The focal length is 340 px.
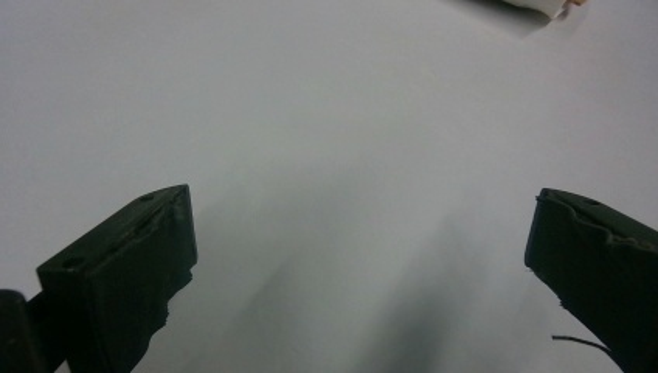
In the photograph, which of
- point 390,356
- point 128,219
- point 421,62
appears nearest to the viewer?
point 128,219

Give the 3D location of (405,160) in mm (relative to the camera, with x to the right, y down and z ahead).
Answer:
(35, -12, 153)

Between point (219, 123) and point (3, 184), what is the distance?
89 millimetres

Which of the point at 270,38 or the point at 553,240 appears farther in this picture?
the point at 270,38

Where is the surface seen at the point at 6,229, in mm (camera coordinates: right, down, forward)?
(-123, 16, 127)

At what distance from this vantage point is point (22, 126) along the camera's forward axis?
0.154m

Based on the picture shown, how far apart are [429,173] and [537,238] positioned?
0.068 metres

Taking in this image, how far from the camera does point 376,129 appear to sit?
16.1 centimetres

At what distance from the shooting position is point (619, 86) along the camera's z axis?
0.187 m

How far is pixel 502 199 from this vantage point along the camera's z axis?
145 millimetres

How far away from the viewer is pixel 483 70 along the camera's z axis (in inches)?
7.40

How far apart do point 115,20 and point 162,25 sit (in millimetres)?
28

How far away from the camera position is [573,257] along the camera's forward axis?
7.3 cm

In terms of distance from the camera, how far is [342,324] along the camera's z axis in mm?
116

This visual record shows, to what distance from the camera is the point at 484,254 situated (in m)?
0.132

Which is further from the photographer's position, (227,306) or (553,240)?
(227,306)

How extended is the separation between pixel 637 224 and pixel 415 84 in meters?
0.129
